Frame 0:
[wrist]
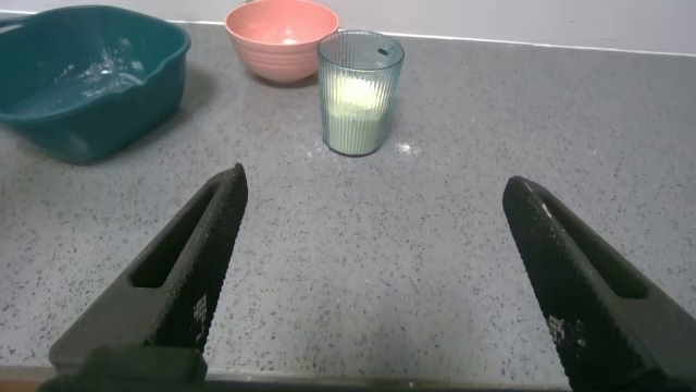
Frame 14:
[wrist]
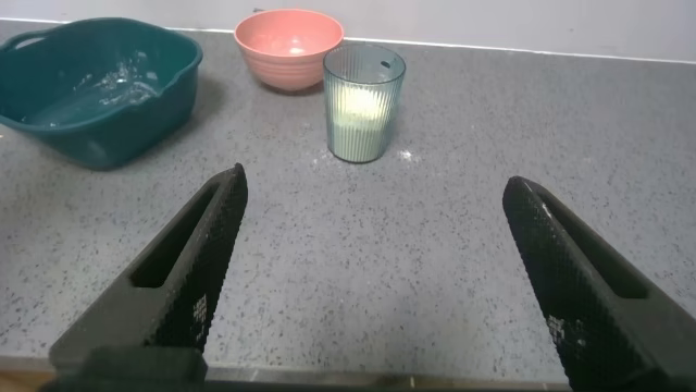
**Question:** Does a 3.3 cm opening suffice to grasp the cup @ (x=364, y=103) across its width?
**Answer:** No

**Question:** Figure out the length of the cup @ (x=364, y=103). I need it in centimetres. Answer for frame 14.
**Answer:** 12.9 cm

